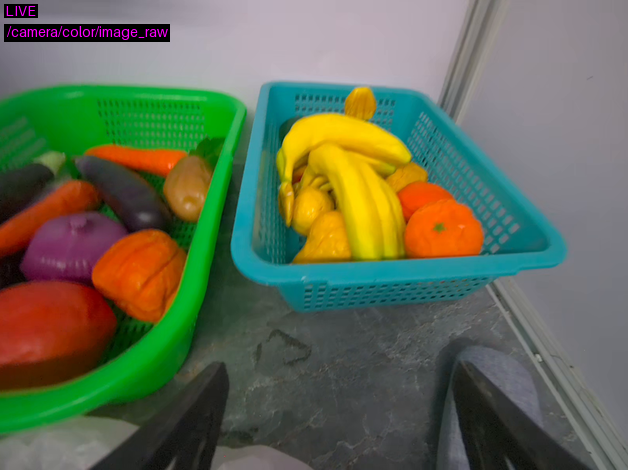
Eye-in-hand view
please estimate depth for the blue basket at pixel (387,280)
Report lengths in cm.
Around 16.6 centimeters
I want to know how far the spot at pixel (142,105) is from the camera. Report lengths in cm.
Around 39.5 centimeters
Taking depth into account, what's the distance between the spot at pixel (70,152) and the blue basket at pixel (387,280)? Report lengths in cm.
Around 44.0 centimeters
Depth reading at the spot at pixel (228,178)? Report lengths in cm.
Around 25.4 centimeters
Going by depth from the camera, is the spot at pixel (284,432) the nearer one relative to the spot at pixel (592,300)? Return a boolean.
True
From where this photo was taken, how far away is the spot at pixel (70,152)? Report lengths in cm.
Around 37.7 centimeters
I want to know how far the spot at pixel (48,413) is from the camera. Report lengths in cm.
Around 13.2 centimeters
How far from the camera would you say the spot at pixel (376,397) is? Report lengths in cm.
Around 21.7 centimeters
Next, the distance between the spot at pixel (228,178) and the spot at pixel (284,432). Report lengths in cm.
Around 20.2 centimeters
